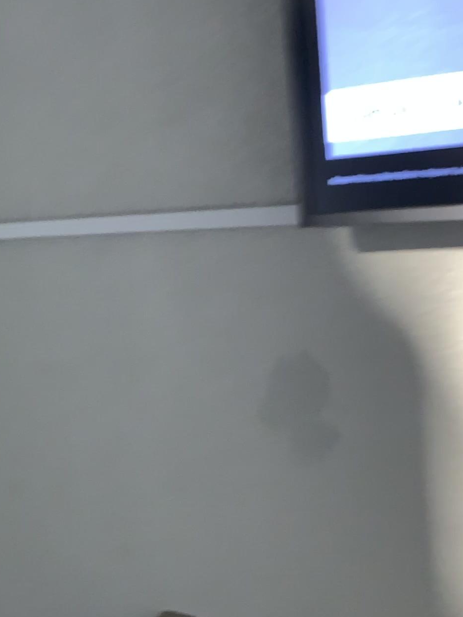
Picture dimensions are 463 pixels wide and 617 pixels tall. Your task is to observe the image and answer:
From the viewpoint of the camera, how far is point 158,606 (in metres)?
1.69

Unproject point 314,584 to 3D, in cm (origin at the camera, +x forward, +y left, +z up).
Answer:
(148, -15, -50)

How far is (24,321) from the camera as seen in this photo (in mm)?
1702

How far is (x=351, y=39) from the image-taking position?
3.78 feet

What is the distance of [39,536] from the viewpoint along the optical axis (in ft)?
5.98

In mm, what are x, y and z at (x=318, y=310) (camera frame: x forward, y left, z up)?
(1360, -147, -3)

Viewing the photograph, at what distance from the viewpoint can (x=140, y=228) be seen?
1.50 m

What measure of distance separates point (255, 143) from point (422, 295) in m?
0.37

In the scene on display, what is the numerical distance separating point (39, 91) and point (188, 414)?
69 cm

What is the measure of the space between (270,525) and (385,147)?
0.74 meters

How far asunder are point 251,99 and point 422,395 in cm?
56

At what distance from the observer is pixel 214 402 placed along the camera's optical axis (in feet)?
4.94

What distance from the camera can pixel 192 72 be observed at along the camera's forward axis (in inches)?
54.3

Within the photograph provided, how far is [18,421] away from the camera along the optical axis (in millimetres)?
1778

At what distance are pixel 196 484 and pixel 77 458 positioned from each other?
299 mm

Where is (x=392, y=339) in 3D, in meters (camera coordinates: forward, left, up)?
(1.31, -0.26, -0.05)

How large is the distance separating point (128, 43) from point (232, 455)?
0.78 metres

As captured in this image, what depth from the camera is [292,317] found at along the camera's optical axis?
1389mm
